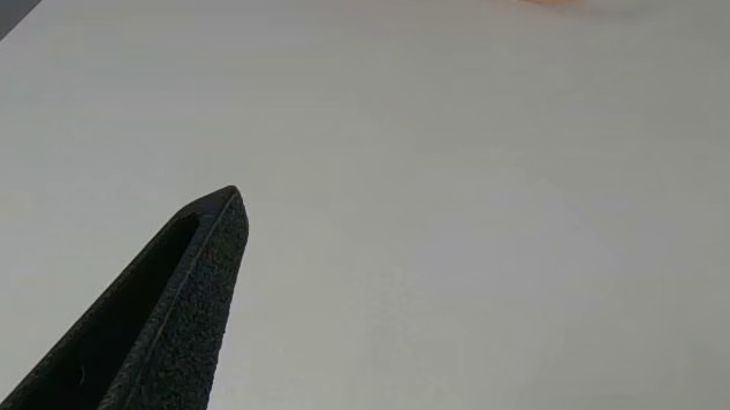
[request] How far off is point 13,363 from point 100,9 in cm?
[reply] 25.0 cm
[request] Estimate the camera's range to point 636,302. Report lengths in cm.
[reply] 27.0 cm
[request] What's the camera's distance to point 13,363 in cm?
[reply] 27.5 cm
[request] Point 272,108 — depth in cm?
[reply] 37.8 cm
